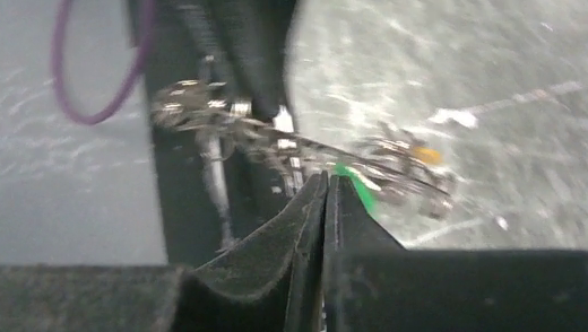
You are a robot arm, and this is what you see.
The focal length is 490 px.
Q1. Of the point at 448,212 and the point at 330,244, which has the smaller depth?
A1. the point at 330,244

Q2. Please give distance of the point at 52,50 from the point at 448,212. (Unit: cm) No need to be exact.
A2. about 37 cm

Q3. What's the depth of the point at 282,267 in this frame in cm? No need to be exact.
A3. about 8 cm

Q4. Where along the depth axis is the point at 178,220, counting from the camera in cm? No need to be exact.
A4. about 40 cm

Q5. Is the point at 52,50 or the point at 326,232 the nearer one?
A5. the point at 326,232

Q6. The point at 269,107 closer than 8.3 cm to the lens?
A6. no

